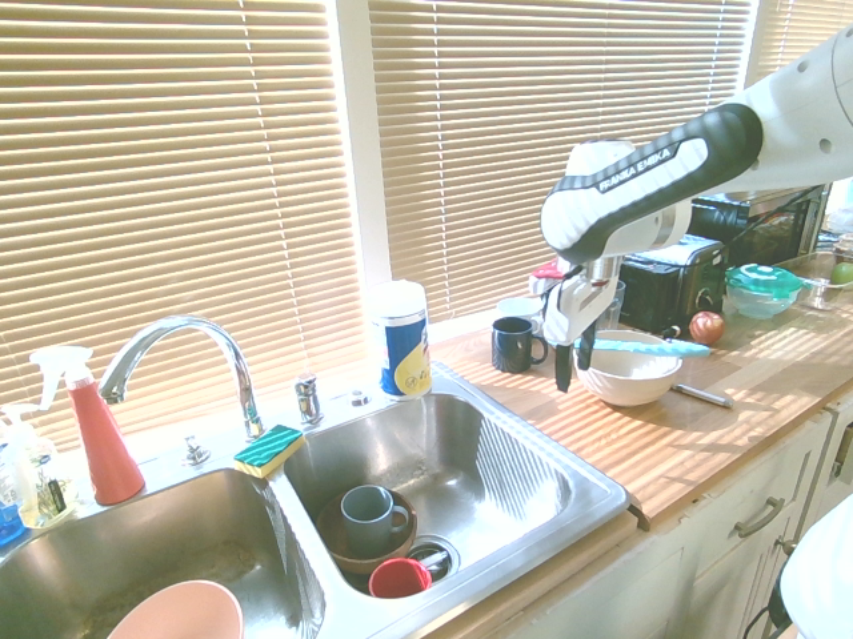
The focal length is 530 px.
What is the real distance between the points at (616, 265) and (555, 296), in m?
0.10
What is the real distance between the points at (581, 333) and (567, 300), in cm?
16.8
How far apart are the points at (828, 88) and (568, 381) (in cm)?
47.4
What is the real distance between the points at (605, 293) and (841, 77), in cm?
44.9
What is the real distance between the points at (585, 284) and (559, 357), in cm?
11.5
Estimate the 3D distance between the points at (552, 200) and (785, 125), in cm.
23.0
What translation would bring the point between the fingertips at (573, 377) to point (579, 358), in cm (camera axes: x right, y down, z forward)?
1.7, -2.7, 2.9
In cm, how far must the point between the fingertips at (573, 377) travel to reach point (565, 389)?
4.8
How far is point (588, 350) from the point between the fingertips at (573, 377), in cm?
5.1
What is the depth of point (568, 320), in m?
0.69
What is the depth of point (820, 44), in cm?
39.6
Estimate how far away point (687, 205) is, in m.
0.60
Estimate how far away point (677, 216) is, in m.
0.60
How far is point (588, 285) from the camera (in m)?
0.72
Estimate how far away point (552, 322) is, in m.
0.70
